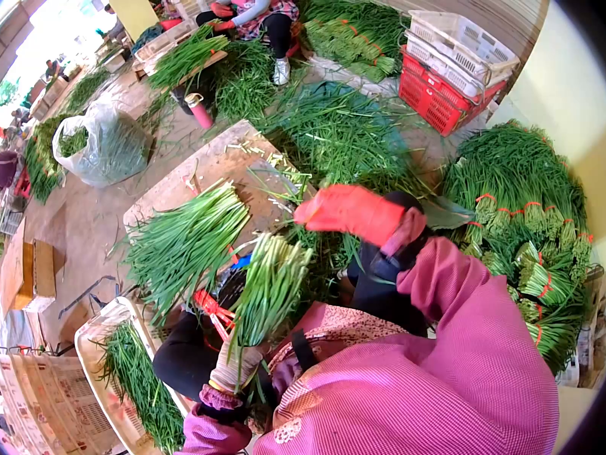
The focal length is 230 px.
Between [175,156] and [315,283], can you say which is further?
[175,156]

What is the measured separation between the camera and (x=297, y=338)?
45.9 cm

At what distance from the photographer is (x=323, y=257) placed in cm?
77.6

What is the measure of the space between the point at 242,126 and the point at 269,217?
38.1 centimetres

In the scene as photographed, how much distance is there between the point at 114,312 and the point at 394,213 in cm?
86.4

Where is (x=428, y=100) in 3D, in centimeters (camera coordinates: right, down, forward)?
(68.5, -66.9, 96.9)

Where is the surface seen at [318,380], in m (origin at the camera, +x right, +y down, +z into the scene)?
(0.027, 0.218, 0.280)

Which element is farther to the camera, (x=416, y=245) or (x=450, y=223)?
(x=450, y=223)

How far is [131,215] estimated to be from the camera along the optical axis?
0.69 m

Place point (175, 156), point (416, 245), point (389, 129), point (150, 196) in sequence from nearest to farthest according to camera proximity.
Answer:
1. point (416, 245)
2. point (150, 196)
3. point (389, 129)
4. point (175, 156)

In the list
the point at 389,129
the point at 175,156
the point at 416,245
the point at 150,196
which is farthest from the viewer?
the point at 175,156

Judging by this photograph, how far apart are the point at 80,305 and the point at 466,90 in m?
2.40

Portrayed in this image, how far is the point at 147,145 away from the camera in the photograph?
1132mm

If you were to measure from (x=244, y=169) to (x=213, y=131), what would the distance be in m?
0.72

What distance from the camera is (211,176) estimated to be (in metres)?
0.71

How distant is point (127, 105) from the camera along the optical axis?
1.45 m

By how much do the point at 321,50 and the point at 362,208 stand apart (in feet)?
5.06

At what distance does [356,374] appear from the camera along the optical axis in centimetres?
24.9

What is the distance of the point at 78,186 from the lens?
1.20 m

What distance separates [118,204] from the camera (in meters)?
1.12

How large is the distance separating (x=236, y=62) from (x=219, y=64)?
0.11 metres

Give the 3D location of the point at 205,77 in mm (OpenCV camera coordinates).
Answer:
(-547, -879, 1059)

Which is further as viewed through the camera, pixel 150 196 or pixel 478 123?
pixel 478 123
